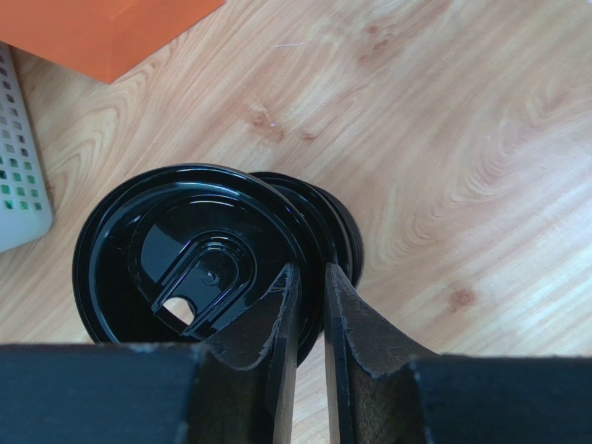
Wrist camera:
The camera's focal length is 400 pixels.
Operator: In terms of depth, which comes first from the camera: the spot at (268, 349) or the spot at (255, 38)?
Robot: the spot at (268, 349)
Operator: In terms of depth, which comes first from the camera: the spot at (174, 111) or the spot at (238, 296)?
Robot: the spot at (238, 296)
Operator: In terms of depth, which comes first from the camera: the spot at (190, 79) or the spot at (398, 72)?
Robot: the spot at (398, 72)
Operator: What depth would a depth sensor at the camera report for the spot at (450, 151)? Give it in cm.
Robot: 24.1 cm
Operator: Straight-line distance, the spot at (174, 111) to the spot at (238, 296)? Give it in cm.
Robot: 17.9 cm
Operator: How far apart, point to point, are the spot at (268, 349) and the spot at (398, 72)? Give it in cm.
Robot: 22.2 cm
